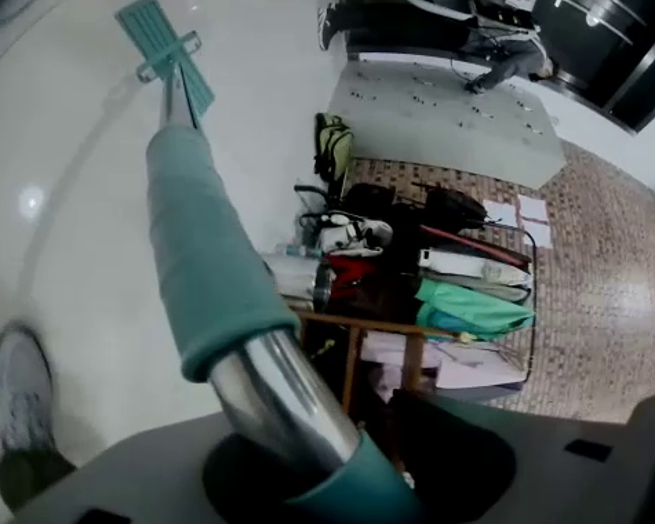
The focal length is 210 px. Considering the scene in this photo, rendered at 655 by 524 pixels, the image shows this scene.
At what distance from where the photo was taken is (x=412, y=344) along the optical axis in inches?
25.47

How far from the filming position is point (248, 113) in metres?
0.69

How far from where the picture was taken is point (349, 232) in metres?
1.07

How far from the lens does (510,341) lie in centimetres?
101.9

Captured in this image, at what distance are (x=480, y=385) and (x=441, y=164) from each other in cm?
160.0

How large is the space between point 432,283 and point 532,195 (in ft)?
5.06

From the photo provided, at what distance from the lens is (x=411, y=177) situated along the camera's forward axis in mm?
1534

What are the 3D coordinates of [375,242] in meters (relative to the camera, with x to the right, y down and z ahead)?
(0.265, -0.114, 1.132)

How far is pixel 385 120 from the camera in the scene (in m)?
1.25

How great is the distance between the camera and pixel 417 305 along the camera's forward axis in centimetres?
96.8

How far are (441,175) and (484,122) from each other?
53.1 cm

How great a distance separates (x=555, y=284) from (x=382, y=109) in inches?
73.01

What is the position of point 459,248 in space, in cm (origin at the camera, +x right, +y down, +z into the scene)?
(62.2, -7.4, 86.5)

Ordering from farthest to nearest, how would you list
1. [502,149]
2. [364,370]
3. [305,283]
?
[502,149] > [364,370] > [305,283]

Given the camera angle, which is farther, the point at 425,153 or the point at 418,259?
the point at 425,153

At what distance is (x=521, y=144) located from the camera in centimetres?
101.0

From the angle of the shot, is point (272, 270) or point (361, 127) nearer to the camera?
point (272, 270)
